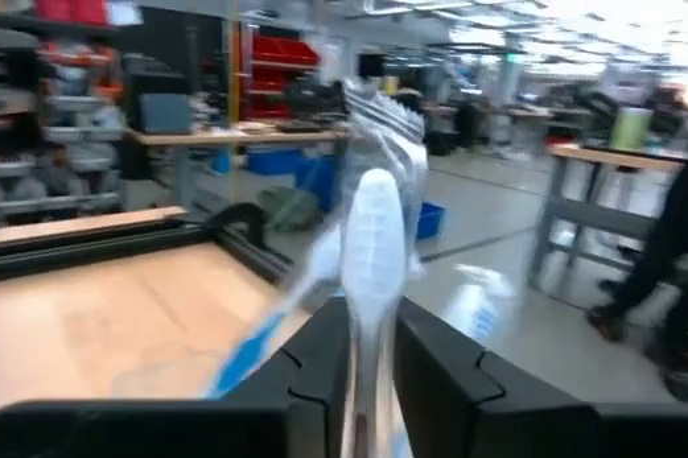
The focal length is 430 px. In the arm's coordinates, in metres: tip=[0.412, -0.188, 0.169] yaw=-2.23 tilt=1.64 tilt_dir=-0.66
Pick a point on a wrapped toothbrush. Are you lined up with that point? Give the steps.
Wrapped toothbrush: pixel (366, 265)
Spot straight below the gripper: (366, 311)
Gap right in the image ≈ -0.002 m
Gap up in the image ≈ -0.008 m (as if seen from straight overhead; perspective puts the point's pixel above the landing spot)
Image right, in the arm's axes = (cos(yaw), sin(yaw)) = (cos(-2.23), sin(-2.23)) = (-0.612, -0.790)
Image up, in the arm's axes = (-sin(yaw), cos(yaw)) = (0.790, -0.612)
Move = gap right * image right + gap up * image up = -0.002 * (-0.612, -0.790) + (-0.008) * (0.790, -0.612) = (-0.005, 0.006) m
Goal = tip + move = (0.412, -0.188) + (-0.005, 0.006) = (0.407, -0.182) m
Distance to move = sqrt((-0.005)^2 + 0.006^2) = 0.008 m
Lined up (within 0.02 m)? 0.008 < 0.02, so yes
